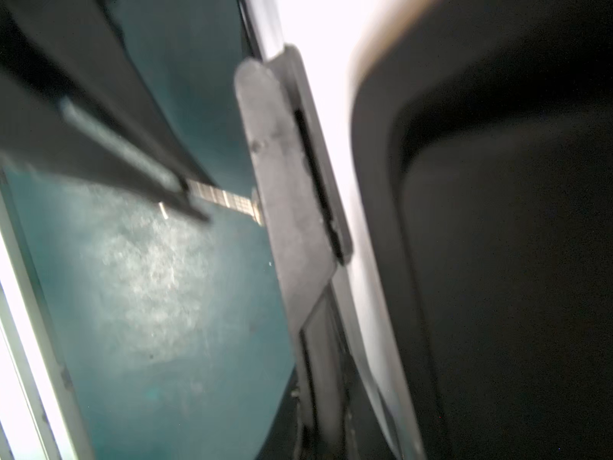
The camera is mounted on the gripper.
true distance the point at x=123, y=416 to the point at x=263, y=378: 12.5 centimetres
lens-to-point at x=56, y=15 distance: 7.6 centimetres
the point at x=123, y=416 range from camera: 23.5 centimetres
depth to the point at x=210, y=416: 24.8 centimetres
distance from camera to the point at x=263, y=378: 25.5 centimetres
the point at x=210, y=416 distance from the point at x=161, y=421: 4.3 centimetres
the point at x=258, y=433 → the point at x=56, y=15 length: 30.6 centimetres
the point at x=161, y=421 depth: 24.1 centimetres
